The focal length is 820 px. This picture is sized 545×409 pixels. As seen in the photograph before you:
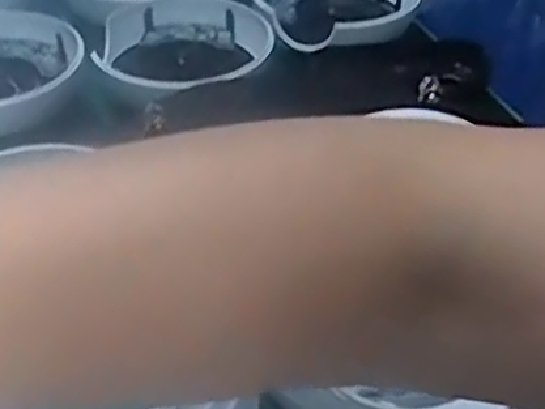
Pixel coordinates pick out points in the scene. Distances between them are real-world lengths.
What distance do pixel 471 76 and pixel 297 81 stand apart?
0.115 m

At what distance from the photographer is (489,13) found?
1031 mm

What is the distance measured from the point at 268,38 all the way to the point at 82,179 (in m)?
0.396

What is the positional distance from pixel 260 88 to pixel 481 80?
0.532 feet

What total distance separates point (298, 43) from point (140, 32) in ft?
0.359

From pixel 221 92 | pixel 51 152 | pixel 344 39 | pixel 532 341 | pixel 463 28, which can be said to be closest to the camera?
pixel 532 341

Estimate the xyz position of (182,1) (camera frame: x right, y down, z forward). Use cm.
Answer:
(-6.5, -14.4, 58.9)

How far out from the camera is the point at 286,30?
58.2cm

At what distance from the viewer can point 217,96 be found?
50.8cm

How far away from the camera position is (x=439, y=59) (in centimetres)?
57.5

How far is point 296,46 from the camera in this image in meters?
0.572

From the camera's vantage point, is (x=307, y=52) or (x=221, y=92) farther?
(x=307, y=52)

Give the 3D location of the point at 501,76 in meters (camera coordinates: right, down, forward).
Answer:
(0.283, -0.159, 1.061)

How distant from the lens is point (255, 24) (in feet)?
1.860

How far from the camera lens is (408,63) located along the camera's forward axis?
1.854 ft

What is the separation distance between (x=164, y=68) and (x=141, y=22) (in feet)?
0.117

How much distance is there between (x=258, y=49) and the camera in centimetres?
56.7

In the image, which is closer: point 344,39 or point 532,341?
point 532,341

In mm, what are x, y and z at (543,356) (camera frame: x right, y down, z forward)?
(58, 32, 181)

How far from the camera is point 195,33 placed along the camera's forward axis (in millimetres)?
576

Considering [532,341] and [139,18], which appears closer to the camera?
[532,341]

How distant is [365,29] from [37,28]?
0.221m

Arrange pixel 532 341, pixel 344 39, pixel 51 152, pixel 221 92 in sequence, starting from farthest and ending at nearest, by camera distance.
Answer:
pixel 344 39
pixel 221 92
pixel 51 152
pixel 532 341
